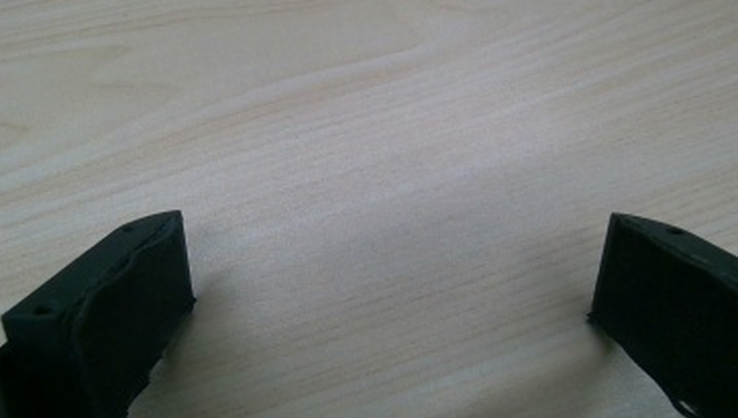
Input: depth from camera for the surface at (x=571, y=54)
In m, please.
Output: About 0.134m.
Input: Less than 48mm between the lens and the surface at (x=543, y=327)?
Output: No
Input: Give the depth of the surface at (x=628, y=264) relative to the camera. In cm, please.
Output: It's about 7.8cm away.
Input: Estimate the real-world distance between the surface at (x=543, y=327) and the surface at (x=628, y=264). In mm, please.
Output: It's about 27mm.
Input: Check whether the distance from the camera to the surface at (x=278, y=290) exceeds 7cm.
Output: Yes
